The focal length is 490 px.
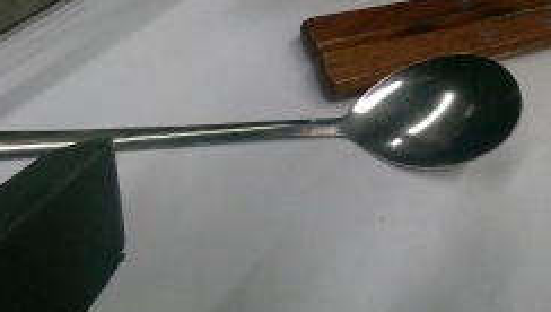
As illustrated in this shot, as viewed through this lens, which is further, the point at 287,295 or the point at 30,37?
the point at 30,37

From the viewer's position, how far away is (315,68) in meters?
0.171

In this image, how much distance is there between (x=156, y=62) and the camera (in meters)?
0.173

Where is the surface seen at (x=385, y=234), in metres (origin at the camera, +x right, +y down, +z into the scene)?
(0.031, 0.022, 0.137)

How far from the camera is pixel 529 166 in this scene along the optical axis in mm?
149

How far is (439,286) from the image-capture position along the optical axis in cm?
12.9

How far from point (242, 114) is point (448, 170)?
0.067 metres

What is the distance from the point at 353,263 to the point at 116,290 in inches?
2.42

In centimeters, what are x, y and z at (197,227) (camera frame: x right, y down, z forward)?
(-2.1, 1.9, 13.9)

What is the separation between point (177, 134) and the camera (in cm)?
15.5

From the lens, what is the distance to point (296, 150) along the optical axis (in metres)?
0.152

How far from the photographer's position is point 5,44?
0.583ft

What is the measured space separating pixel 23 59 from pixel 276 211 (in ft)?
0.345

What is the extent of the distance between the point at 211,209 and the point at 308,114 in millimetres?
45

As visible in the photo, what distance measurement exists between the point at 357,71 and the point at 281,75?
0.028 metres

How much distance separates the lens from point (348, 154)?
0.498 feet

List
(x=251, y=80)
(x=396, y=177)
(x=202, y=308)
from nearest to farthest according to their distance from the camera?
1. (x=202, y=308)
2. (x=396, y=177)
3. (x=251, y=80)

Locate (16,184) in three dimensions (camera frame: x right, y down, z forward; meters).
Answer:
(-0.036, 0.004, 0.072)

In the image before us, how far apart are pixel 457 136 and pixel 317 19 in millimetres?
64

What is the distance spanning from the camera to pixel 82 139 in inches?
6.10

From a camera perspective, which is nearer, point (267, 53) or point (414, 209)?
point (414, 209)

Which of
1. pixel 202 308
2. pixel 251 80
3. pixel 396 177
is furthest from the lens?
pixel 251 80
